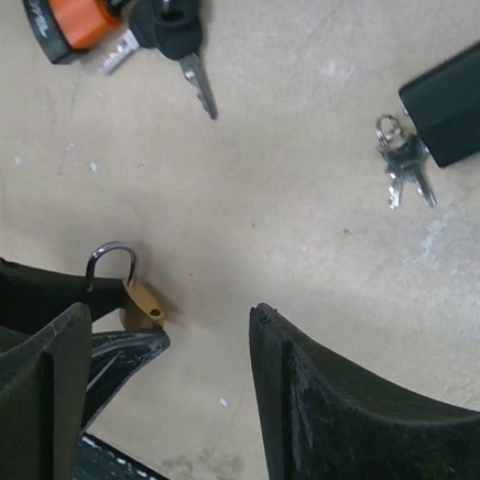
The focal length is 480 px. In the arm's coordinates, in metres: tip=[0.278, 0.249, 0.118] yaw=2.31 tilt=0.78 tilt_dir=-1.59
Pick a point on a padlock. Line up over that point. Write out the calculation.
Padlock: pixel (141, 314)
Where the gripper would land: (301, 227)
Error right in the picture ≈ -0.079 m
Error up in the picture ≈ -0.060 m
Picture right, in the arm's axes = (cos(yaw), sin(yaw)) = (cos(2.31), sin(2.31)) = (-0.674, 0.739)
Picture up, in the arm's axes = (-sin(yaw), cos(yaw)) = (-0.739, -0.674)
Move = error right × picture right + error up × picture up = -0.079 × (-0.674, 0.739) + (-0.060) × (-0.739, -0.674) = (0.098, -0.018) m
Target = tip + move = (0.278, 0.249) + (0.098, -0.018) = (0.376, 0.231) m
Length of the move = √(0.098² + (-0.018)²) = 0.100 m
Lined up before moving (within 0.02 m)? 0.100 ≥ 0.02, so no
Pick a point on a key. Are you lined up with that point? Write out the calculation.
Key: pixel (138, 39)
Where the gripper would land: (301, 227)
Error right in the picture ≈ -0.088 m
Error up in the picture ≈ 0.084 m
Picture right, in the arm's axes = (cos(yaw), sin(yaw)) = (cos(2.31), sin(2.31)) = (-0.674, 0.739)
Picture up, in the arm's axes = (-sin(yaw), cos(yaw)) = (-0.739, -0.674)
Move = error right × picture right + error up × picture up = -0.088 × (-0.674, 0.739) + 0.084 × (-0.739, -0.674) = (-0.003, -0.122) m
Target = tip + move = (0.278, 0.249) + (-0.003, -0.122) = (0.275, 0.127) m
Length of the move = √((-0.003)² + (-0.122)²) = 0.122 m
Lined up (within 0.02 m)? 0.122 ≥ 0.02, so no
